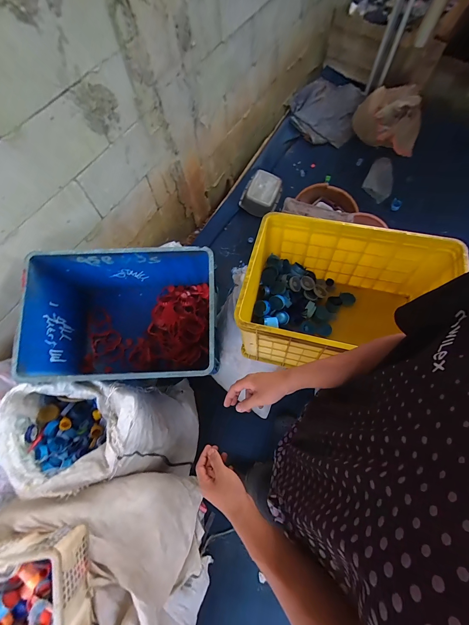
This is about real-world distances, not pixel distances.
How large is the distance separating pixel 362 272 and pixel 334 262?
113 millimetres

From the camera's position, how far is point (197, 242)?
5.767 feet

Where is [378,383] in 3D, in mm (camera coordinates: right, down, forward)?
(188, 93, 351)

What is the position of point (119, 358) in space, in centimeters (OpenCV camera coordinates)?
(-52.2, 21.0, 125.5)

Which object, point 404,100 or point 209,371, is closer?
point 209,371

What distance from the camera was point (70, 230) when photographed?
109.1 centimetres

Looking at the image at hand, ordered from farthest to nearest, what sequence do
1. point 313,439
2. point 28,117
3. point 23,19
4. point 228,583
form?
1. point 228,583
2. point 28,117
3. point 23,19
4. point 313,439

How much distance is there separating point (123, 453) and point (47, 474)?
0.868ft

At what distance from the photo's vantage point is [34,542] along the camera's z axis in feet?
2.08

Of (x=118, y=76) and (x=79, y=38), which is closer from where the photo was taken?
(x=79, y=38)

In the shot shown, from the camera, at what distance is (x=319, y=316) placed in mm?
1042

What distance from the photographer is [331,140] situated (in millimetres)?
2098

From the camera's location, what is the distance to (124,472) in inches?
35.12

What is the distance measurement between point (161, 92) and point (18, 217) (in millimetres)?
762

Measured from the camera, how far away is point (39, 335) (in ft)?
3.17

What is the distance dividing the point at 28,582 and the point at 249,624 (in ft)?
3.38

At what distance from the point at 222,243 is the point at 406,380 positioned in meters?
1.64

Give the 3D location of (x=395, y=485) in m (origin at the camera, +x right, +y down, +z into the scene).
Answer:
(0.140, 0.150, 0.229)

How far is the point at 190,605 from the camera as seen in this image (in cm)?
100.1

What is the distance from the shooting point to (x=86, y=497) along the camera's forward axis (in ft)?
2.50

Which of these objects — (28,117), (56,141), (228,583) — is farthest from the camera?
(228,583)

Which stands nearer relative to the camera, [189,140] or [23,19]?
[23,19]

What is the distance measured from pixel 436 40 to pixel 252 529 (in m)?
2.74
